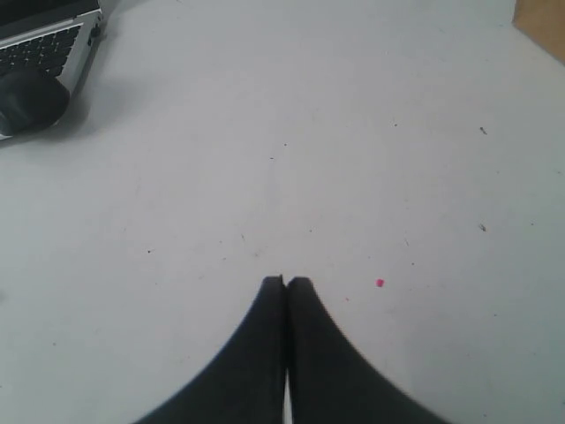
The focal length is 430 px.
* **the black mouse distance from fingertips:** 14.4 inches
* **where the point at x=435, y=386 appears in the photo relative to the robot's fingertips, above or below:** below
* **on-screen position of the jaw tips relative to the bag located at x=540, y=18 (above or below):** below
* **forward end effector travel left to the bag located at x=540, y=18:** 8.2 inches
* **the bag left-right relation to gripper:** right
